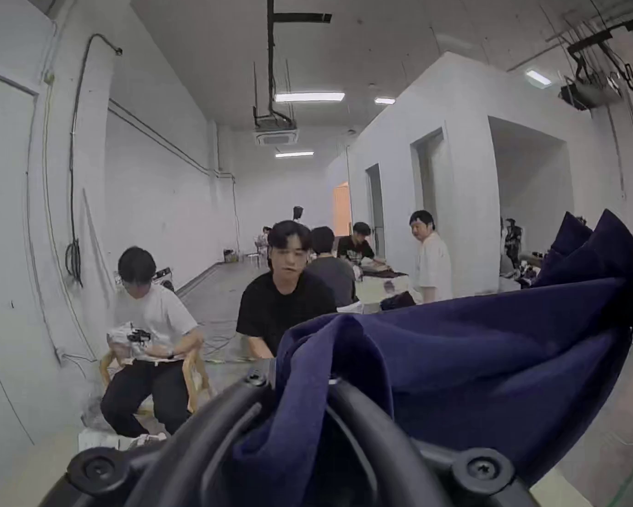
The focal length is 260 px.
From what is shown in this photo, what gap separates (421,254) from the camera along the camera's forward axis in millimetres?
1983

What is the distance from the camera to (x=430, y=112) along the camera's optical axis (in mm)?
2756

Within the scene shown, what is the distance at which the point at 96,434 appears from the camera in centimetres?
54.6

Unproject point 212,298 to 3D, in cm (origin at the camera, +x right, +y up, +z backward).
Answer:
(-198.7, -87.2, -470.2)

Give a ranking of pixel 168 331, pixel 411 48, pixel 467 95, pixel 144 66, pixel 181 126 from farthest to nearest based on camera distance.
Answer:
pixel 181 126, pixel 411 48, pixel 144 66, pixel 467 95, pixel 168 331

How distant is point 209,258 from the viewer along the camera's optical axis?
297.59 inches

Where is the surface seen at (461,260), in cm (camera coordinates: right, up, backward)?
(163.5, -7.8, -267.5)

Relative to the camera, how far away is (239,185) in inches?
332.46

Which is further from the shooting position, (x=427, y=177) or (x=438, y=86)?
(x=427, y=177)

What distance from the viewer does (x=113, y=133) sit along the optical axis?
2668 millimetres

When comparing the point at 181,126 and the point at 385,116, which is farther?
the point at 181,126

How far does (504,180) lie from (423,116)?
2.426 meters

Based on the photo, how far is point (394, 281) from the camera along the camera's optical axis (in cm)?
288.2

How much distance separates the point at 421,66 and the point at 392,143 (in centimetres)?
374.8

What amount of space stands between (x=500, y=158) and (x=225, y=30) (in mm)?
5807

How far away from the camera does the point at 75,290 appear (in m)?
1.318

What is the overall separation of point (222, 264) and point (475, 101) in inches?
320.43

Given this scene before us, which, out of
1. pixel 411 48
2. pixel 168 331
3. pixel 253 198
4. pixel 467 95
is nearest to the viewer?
pixel 168 331

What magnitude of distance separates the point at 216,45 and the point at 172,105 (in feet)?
5.662

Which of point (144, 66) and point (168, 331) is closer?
point (168, 331)

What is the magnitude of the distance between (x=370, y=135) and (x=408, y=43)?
9.016 feet

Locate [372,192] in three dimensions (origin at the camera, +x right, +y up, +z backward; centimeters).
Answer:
(122.5, 131.6, -549.1)

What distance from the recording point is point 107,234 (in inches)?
70.25
